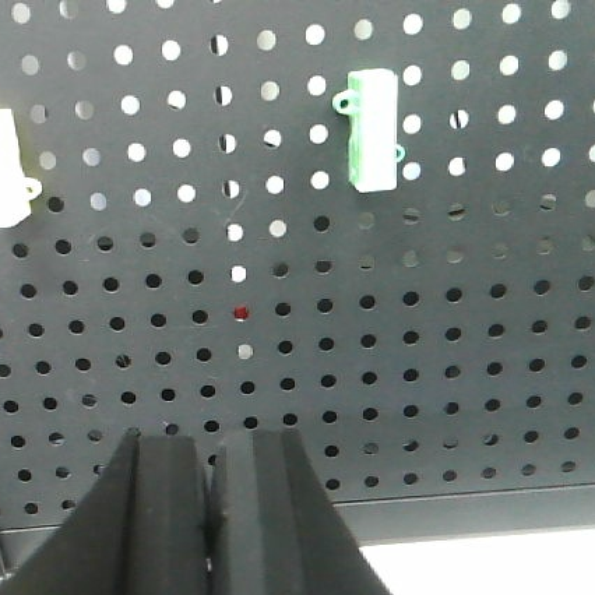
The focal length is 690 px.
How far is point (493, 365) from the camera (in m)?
0.27
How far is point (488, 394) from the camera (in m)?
0.28
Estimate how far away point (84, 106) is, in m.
0.24
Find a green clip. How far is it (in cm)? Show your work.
Pixel: (372, 129)
Edges: (363, 70), (374, 190)
Apparent size = sqrt((374 - 363)^2 + (190 - 70)^2) = 121 px
Real size: about 3.9 cm
Depth = focal length * real size / apparent size = 690 * 3.9 / 121 = 22.2 cm
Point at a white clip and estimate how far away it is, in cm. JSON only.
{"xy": [0, 166], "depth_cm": 23.2}
